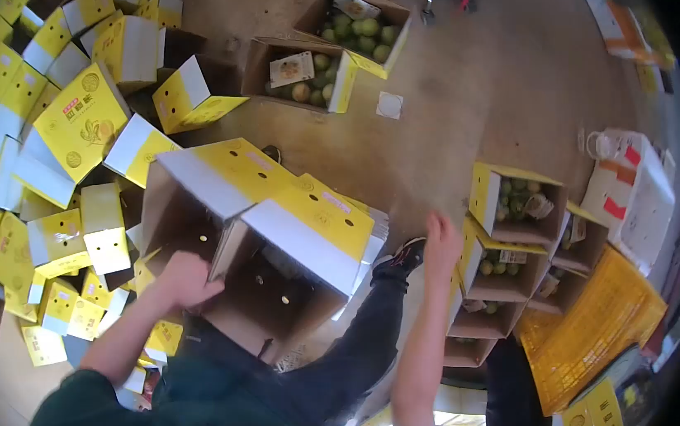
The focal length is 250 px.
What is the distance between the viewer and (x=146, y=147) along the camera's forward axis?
0.568 meters

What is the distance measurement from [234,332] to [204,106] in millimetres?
713

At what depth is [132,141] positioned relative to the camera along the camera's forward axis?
511 mm

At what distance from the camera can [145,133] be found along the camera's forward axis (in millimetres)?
533

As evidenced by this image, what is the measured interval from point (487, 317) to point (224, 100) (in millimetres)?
1309

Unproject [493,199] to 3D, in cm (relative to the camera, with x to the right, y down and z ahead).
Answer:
(44.8, -3.9, 64.1)

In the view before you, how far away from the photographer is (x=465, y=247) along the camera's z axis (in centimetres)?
82.5

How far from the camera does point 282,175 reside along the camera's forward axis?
0.501 meters

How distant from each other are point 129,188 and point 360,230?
0.917m

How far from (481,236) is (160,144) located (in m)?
1.035

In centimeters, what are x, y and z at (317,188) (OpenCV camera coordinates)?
(-4.6, -4.9, 50.8)

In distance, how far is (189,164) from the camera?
1.209ft

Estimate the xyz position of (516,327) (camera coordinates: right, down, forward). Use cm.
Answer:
(82.9, 51.8, 87.2)

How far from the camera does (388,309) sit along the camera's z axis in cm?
73.3

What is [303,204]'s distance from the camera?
42.5 centimetres

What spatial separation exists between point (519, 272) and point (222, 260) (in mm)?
946

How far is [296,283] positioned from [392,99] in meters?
0.677

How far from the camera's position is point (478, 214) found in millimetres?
744
